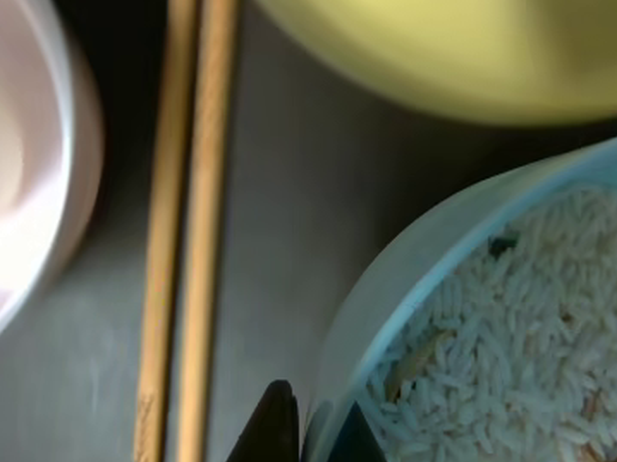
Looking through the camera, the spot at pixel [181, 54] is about 17.0 centimetres away.
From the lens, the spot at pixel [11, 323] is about 17.9 centimetres away.
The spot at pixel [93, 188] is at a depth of 17.6 centimetres.
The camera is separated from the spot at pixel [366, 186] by 17.3 centimetres.
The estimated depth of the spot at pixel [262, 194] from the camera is 17.4 centimetres.
